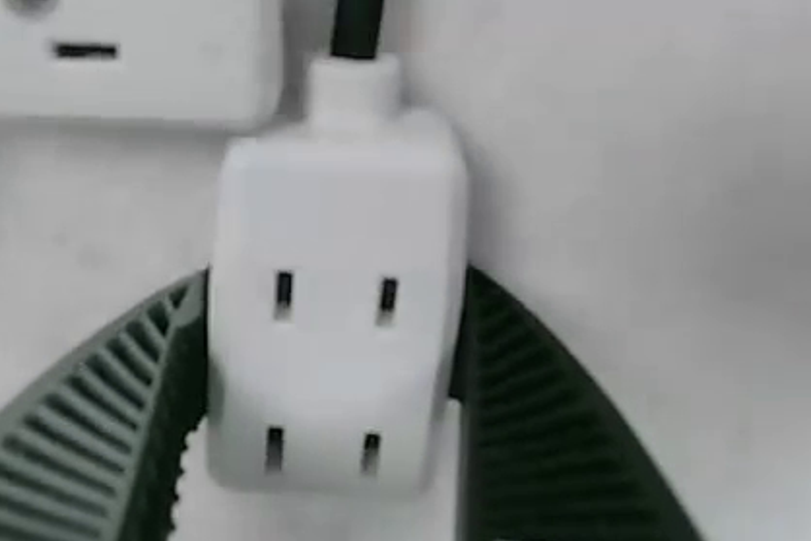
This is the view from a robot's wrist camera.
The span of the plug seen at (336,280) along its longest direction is five centimetres.
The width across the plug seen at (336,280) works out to three centimetres.
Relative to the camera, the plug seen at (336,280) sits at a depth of ten centimetres.
